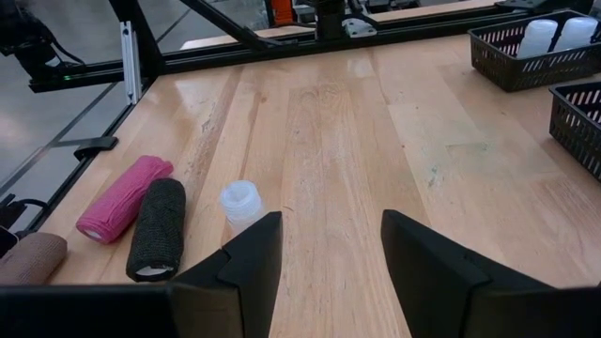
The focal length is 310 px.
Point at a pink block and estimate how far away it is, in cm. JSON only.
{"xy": [122, 196], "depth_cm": 31.2}
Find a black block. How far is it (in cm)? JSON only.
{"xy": [157, 228], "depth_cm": 27.2}
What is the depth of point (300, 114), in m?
0.437
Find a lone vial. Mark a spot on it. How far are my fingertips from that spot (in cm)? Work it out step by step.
Where the fingertips would meet: pixel (331, 223), depth ≈ 10.9 cm
Lone vial: pixel (240, 203), depth ≈ 24.7 cm
Ahead = object depth − fingertip depth = 24.7 − 10.9 = 13.8 cm
Right of the fingertips ≈ -6.0 cm
Down from the fingertips ≈ 0.7 cm
Total distance = √(ahead² + right² + down²) = √(13.8² + (-6.0)² + 0.7²) = 15.1 cm
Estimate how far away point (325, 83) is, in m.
0.495
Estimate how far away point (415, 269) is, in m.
0.080
